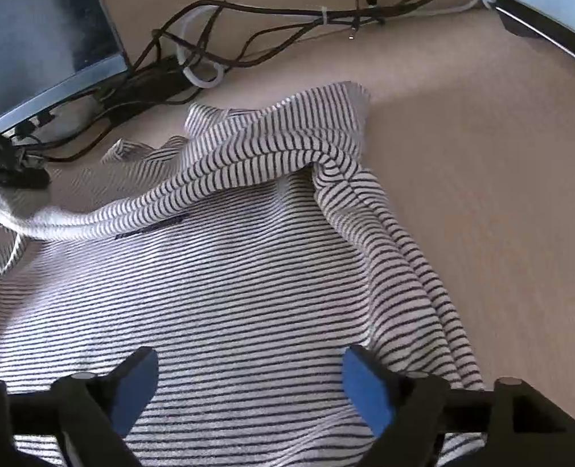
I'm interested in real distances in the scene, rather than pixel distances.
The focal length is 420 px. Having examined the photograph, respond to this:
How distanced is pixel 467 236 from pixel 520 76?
7.70 inches

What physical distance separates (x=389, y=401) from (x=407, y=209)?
0.147 meters

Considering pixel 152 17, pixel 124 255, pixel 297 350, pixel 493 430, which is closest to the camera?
pixel 493 430

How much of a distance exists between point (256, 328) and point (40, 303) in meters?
0.164

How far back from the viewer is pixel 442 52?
359 mm

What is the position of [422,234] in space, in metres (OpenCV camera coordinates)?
(0.067, 0.000, 0.206)

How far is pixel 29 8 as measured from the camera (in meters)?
0.267

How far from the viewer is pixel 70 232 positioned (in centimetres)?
26.2

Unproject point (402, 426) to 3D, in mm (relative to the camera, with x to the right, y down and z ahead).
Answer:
(22, 35, 72)

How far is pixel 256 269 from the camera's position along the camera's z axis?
8.35 inches

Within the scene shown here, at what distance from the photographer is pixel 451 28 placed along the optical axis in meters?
0.400

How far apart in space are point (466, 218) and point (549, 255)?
0.048 m

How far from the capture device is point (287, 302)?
190 mm

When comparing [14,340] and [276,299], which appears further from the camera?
[14,340]

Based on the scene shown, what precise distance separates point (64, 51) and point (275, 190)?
0.215 metres

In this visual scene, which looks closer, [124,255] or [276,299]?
[276,299]

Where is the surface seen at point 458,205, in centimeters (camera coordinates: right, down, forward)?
(9.0, -1.5, 21.3)

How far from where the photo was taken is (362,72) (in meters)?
0.366

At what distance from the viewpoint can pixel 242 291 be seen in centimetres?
20.5

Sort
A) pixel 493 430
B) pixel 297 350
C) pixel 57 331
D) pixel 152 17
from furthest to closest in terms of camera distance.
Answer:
1. pixel 152 17
2. pixel 57 331
3. pixel 297 350
4. pixel 493 430

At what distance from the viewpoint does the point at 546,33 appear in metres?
0.300

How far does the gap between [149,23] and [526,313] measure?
497 millimetres
